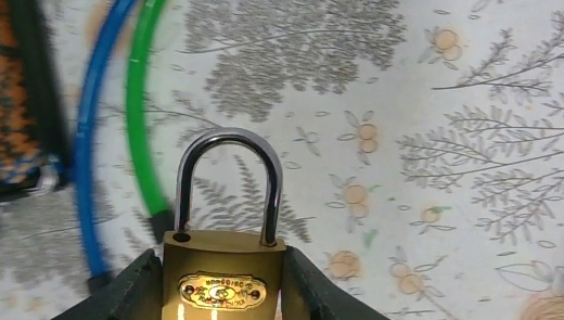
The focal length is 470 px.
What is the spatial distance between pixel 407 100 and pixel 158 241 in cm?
17.7

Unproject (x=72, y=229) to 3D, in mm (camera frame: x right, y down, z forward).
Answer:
(-163, 54, 345)

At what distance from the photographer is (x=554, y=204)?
254 millimetres

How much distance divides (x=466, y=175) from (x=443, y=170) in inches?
0.47

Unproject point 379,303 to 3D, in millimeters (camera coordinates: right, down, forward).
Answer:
(58, 86, 284)

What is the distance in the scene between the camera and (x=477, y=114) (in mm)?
260

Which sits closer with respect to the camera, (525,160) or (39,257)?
(525,160)

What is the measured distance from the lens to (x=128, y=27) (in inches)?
12.33

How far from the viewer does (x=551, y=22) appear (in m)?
0.25

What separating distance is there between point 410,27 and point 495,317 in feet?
0.54

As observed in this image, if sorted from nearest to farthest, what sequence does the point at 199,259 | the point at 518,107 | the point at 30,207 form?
1. the point at 199,259
2. the point at 518,107
3. the point at 30,207

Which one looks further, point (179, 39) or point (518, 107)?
point (179, 39)

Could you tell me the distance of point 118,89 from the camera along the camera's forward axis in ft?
1.05

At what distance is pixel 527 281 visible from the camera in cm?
26.0

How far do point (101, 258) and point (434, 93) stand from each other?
24.6cm

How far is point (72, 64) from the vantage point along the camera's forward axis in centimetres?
33.0

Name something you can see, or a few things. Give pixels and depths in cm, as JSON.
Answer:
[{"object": "brass padlock", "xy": [221, 290], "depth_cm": 13.6}]

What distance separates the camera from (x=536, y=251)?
0.26 meters
